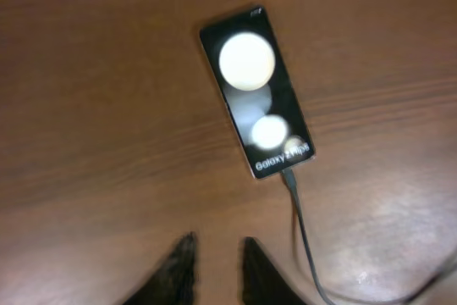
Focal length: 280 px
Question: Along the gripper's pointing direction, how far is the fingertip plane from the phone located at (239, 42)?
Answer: 0.223 meters.

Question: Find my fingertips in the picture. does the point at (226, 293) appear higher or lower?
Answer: Lower.

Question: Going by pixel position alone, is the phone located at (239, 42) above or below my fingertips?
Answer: Above.

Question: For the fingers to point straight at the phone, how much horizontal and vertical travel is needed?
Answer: 0.015 meters to the right, 0.051 meters up.

